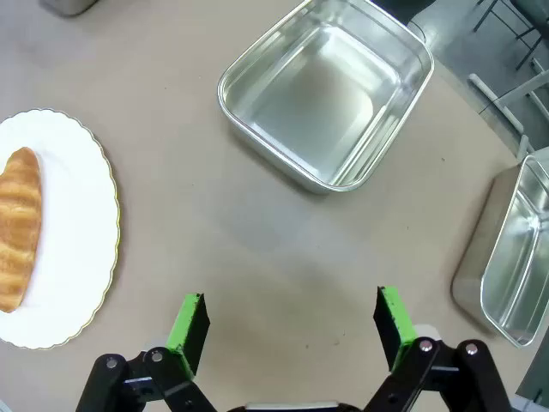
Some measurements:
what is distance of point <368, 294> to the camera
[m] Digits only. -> 0.259
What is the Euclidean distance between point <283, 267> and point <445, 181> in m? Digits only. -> 0.188
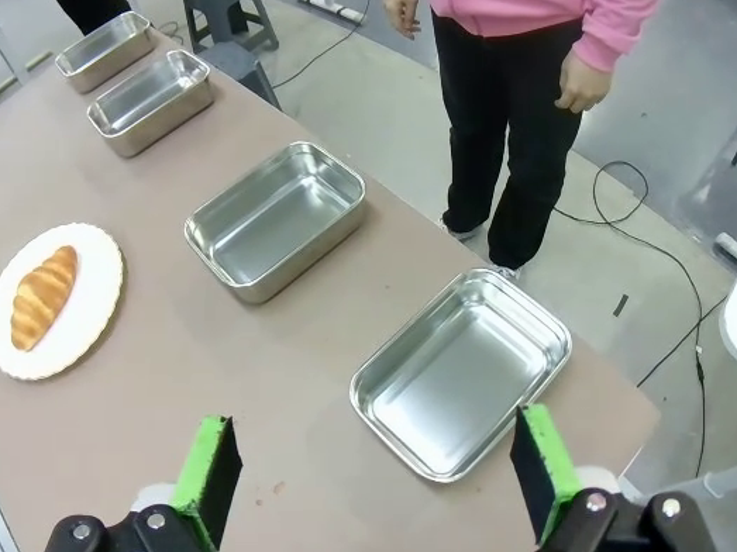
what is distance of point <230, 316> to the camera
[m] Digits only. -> 0.534
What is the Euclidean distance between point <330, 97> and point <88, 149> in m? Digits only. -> 1.529
